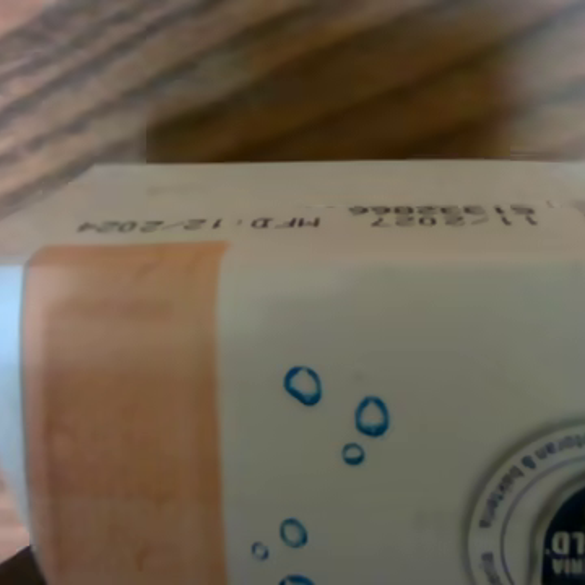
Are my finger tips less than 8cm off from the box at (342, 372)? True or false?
True
